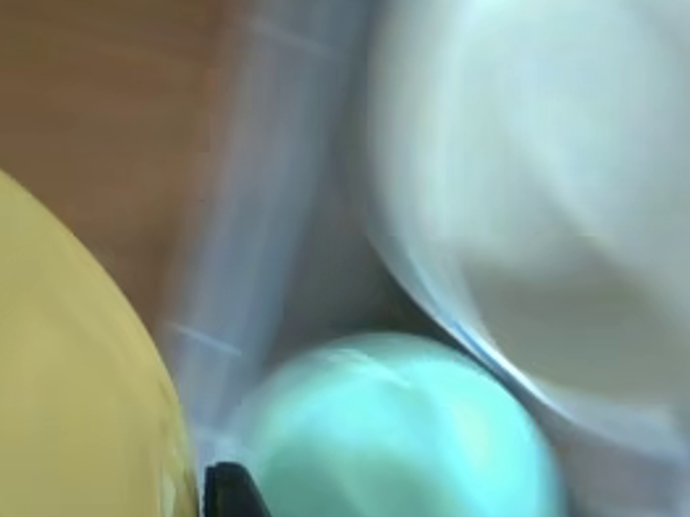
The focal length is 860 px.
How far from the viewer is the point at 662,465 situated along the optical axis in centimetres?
41.1

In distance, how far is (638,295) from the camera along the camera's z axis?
0.36m

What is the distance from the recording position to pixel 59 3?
32.3 cm

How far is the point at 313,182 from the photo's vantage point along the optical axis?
0.36m

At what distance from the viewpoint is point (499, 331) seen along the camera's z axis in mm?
331

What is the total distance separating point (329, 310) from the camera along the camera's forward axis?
1.198 ft

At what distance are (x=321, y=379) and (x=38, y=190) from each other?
142mm

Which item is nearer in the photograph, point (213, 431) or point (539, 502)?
point (213, 431)

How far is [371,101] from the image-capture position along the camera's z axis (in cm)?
36.0

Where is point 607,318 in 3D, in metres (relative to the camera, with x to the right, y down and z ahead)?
(0.099, 0.023, 0.351)

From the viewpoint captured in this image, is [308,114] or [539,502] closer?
[308,114]

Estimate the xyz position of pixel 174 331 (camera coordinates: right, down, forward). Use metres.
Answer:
(-0.071, 0.030, 0.349)

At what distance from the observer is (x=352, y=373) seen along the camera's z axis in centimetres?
37.0

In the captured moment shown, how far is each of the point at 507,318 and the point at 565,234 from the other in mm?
52

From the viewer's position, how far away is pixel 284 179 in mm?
354

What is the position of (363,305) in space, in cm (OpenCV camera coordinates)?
(0.6, 2.0, 36.9)

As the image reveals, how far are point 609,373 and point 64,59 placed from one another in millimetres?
237

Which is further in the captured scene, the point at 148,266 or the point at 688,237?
the point at 688,237

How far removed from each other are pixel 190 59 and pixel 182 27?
0.043 ft

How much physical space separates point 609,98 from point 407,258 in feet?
0.34

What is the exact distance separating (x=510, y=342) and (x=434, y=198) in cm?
7.3
